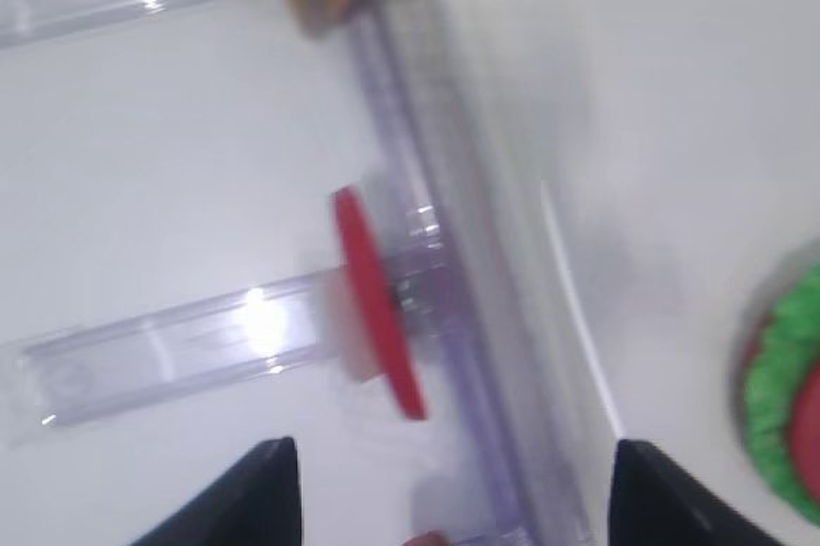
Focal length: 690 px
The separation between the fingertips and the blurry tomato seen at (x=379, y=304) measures 82 millimeters.
